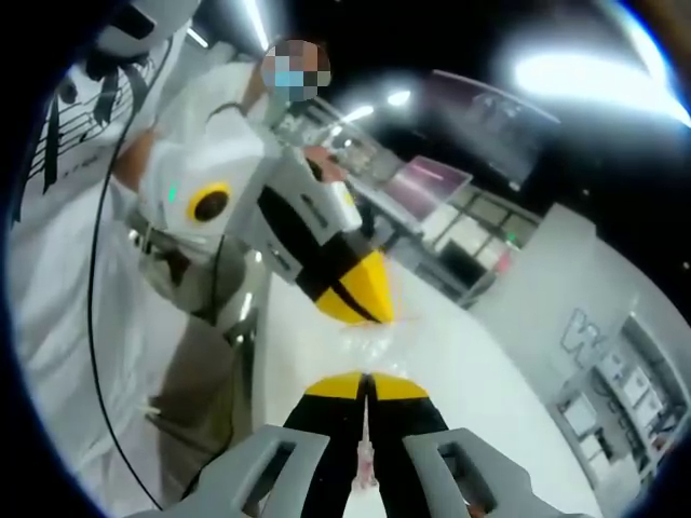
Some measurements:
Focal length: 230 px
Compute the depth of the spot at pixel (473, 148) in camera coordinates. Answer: About 0.596 m.
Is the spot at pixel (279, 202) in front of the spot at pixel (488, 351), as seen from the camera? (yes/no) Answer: Yes
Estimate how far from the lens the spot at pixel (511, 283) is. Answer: That's 2.440 m.
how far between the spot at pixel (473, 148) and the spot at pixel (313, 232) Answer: approx 0.706 m
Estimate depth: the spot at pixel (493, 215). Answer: I'd estimate 3.655 m.
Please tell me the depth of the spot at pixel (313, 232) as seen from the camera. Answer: Around 0.131 m.
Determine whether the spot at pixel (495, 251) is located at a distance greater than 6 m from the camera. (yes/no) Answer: No
